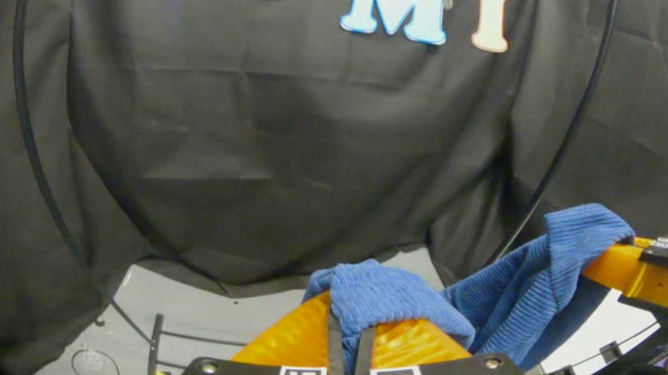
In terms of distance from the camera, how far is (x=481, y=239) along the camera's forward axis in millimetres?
1436

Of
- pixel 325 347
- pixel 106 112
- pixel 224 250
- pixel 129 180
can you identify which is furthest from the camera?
pixel 224 250

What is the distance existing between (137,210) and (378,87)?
1005 mm

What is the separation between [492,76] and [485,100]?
116 millimetres

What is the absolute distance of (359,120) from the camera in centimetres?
97.3

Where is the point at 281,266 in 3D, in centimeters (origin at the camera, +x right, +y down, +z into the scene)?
(-22.2, 38.7, 127.4)

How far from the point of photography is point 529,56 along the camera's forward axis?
903 millimetres

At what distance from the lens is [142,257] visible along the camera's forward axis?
1.178m

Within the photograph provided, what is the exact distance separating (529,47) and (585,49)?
238 millimetres

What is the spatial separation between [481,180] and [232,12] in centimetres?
129.3

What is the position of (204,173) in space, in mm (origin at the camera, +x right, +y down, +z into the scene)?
(-428, -36, 968)

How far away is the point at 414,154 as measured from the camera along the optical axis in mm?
1116

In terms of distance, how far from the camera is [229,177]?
99.6 centimetres

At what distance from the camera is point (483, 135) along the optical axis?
1.155 metres

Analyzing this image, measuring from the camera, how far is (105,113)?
758 millimetres

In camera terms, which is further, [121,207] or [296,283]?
[296,283]

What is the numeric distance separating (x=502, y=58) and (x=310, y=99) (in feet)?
2.466

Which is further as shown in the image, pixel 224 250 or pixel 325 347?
pixel 224 250

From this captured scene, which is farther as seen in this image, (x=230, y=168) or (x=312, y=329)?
(x=230, y=168)

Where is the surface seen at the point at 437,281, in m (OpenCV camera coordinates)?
(0.492, 0.543, 1.418)

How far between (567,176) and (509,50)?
0.580 metres

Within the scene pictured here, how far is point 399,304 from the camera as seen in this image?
0.386ft

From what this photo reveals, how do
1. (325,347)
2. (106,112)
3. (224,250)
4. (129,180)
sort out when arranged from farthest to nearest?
(224,250) > (129,180) > (106,112) > (325,347)
